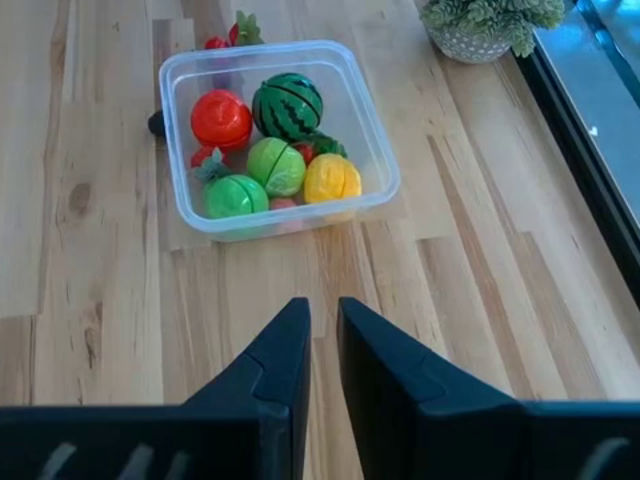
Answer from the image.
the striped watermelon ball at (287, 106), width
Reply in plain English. The width across the striped watermelon ball at (287, 106) works out to 6.3 cm.
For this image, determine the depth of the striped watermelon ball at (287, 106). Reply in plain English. The depth of the striped watermelon ball at (287, 106) is 37.9 cm.
